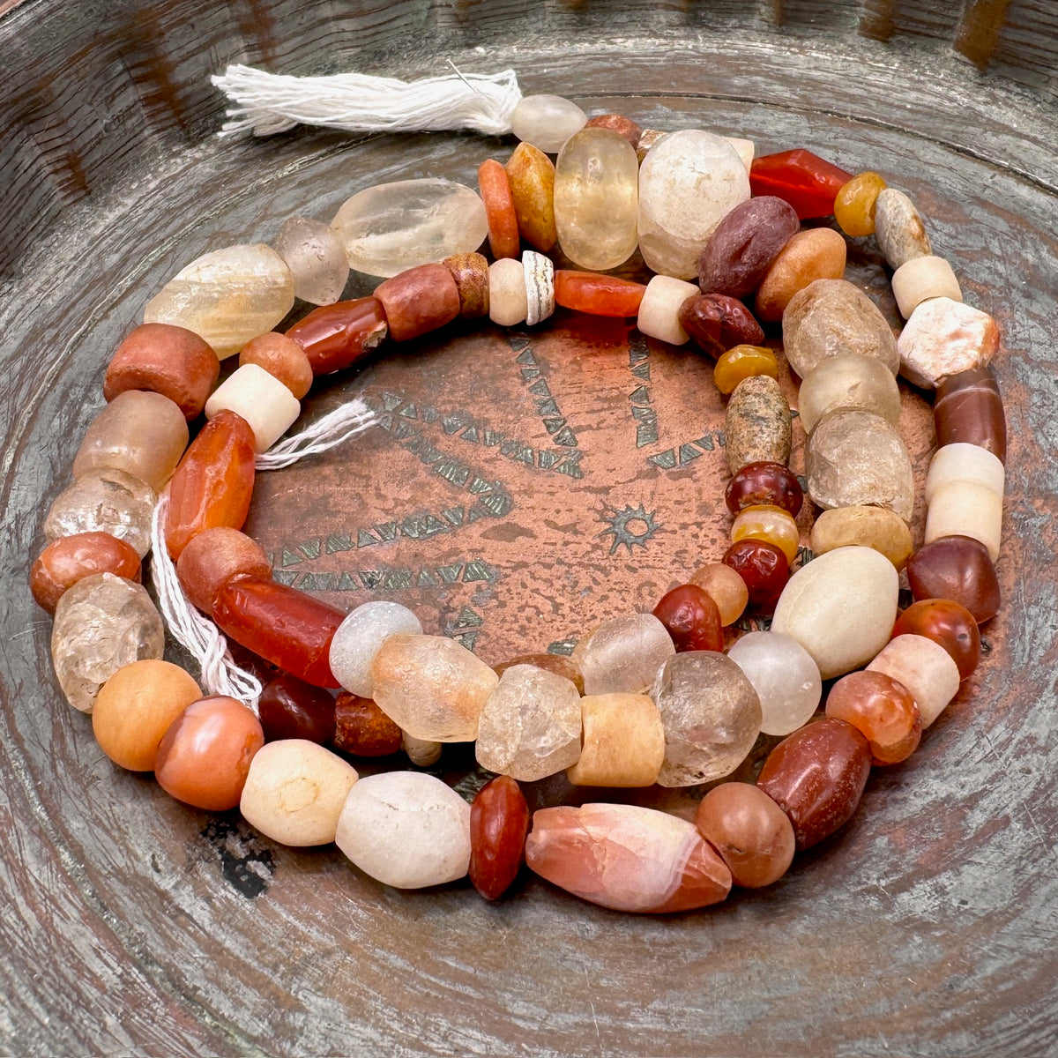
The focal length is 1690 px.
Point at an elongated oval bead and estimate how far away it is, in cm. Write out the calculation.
Pixel: (597, 199)
Endpoints: (596, 128), (598, 270)
Span in the image = √((598 - 596)² + (270 - 128)²) = 142 px
Physical span ≈ 2.0 cm
Distance = focal length · physical span / span in the image = 1690 · 2.0 / 142 = 23.8 cm
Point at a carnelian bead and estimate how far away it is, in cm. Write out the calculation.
Pixel: (212, 481)
Endpoints: (174, 560), (242, 417)
Span in the image = √((242 - 174)² + (560 - 417)²) = 158 px
Physical span ≈ 2.0 cm
Distance = focal length · physical span / span in the image = 1690 · 2.0 / 158 = 21.4 cm
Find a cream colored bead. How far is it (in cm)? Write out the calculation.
Pixel: (256, 403)
Endpoints: (221, 383), (292, 424)
Span in the image = √((292 - 221)² + (424 - 383)²) = 82 px
Physical span ≈ 1.1 cm
Distance = focal length · physical span / span in the image = 1690 · 1.1 / 82 = 22.7 cm
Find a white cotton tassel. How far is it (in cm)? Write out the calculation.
Pixel: (369, 101)
Endpoints: (212, 83), (517, 104)
Span in the image = √((517 - 212)² + (104 - 83)²) = 306 px
Physical span ≈ 4.7 cm
Distance = focal length · physical span / span in the image = 1690 · 4.7 / 306 = 26.0 cm
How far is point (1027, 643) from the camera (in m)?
0.199
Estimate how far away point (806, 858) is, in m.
0.186
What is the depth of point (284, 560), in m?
0.214
